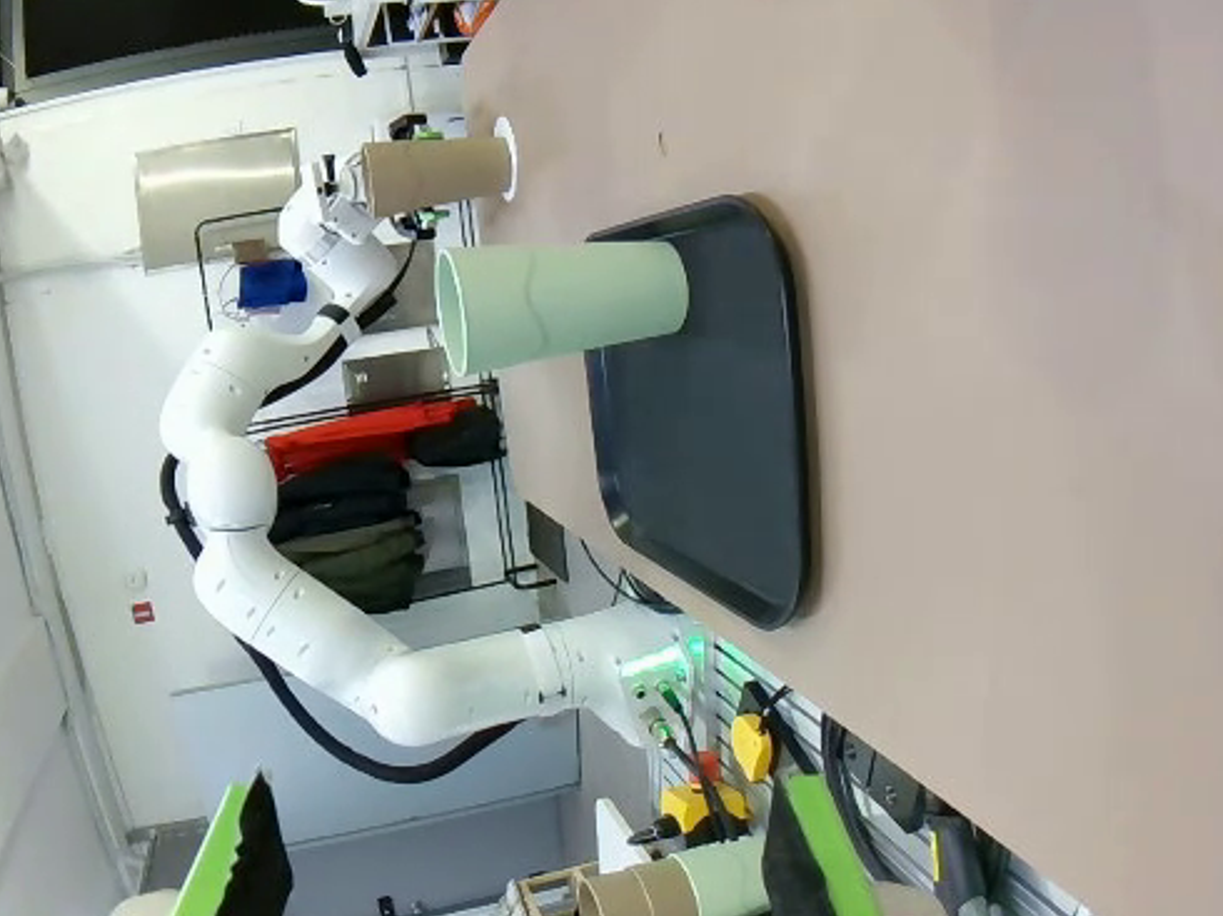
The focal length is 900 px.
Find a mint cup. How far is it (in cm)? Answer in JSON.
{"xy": [520, 305], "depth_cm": 54.5}
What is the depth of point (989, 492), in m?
0.34
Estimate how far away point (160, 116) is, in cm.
371.2
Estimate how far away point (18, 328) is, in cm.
379.6
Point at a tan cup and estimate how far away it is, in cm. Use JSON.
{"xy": [408, 175], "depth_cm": 90.4}
